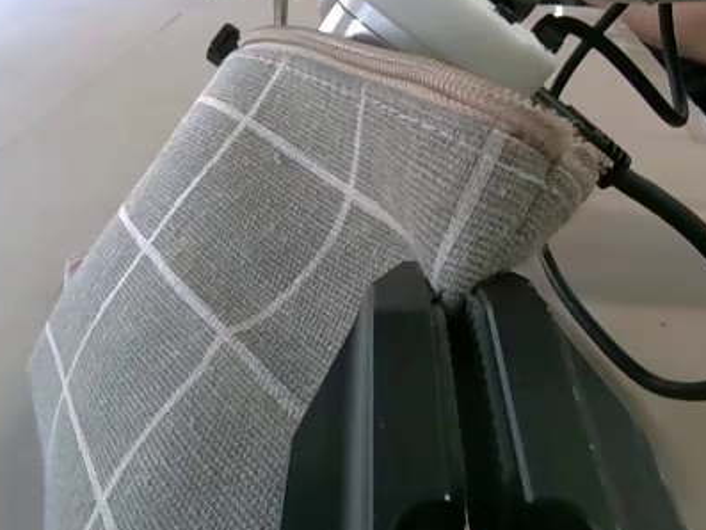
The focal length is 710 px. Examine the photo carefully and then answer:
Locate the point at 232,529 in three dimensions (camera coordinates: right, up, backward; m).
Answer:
(-0.018, -0.039, -0.105)

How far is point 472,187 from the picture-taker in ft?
0.292

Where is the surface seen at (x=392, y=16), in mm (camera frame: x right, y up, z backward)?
(8, 50, -141)

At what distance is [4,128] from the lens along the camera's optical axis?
1.215 feet

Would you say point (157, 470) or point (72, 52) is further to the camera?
point (72, 52)

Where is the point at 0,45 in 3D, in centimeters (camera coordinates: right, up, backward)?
(-24.7, 15.4, -49.3)

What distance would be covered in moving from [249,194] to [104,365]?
0.048m

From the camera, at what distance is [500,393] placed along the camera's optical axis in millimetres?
68

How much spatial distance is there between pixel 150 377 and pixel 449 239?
2.78 inches

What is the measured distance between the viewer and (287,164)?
133 mm

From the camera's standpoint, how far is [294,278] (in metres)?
0.122

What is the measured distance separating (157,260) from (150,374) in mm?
25

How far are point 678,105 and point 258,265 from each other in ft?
0.866

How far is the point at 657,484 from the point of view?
0.061 m

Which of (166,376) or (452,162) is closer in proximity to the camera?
(452,162)

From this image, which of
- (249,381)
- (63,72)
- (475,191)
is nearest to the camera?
(475,191)

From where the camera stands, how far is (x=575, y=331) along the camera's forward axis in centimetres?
23.2

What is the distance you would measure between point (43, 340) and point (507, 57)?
13.4 cm

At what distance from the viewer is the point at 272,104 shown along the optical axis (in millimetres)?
141

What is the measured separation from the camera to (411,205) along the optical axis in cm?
10.0

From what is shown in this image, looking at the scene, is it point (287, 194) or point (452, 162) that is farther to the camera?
point (287, 194)

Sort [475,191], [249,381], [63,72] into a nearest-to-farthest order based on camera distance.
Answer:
[475,191], [249,381], [63,72]

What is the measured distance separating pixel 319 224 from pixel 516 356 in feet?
0.191
